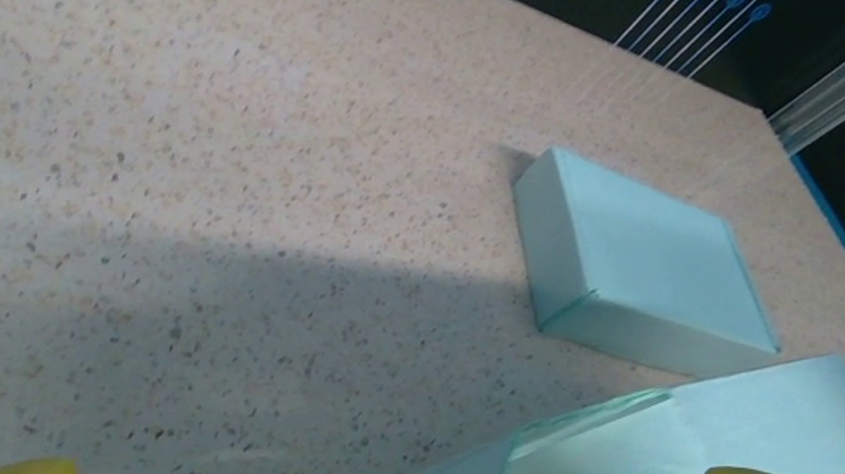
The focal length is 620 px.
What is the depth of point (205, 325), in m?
0.24
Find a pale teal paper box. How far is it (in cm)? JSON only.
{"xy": [638, 275], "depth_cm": 33.1}
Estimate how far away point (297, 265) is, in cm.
27.8
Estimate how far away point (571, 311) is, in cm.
31.6
